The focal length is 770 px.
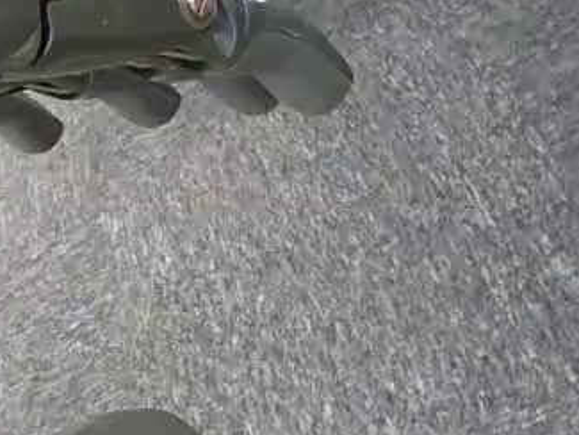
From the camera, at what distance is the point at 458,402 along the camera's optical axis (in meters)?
0.618

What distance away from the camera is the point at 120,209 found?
0.920 m

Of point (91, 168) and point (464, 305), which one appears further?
point (91, 168)

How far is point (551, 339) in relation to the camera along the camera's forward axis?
1.997 feet

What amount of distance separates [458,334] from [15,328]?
21.99 inches

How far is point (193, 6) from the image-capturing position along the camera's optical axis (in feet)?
1.537

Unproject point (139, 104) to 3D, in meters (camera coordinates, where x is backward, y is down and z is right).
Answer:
(-0.628, -0.094, -0.125)

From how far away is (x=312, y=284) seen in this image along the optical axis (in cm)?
73.5

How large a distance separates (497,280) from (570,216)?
0.074m

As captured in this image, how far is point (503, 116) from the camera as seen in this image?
2.369 ft

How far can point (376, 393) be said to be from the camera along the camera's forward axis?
25.70 inches

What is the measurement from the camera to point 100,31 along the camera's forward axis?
1.341 feet

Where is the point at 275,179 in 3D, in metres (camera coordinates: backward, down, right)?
(-0.821, -0.040, -0.018)

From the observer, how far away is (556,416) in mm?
581

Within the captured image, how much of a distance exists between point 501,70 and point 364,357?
290mm

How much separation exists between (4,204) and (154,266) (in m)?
0.340

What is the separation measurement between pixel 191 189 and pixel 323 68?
34.8 cm

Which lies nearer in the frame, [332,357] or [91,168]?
[332,357]

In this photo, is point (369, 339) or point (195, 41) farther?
point (369, 339)

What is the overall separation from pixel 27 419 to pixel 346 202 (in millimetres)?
442

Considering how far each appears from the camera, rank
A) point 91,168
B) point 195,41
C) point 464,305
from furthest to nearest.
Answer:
point 91,168
point 464,305
point 195,41

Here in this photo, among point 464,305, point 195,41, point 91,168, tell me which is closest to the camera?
point 195,41

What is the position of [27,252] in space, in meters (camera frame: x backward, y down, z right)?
(-0.981, 0.045, -0.350)
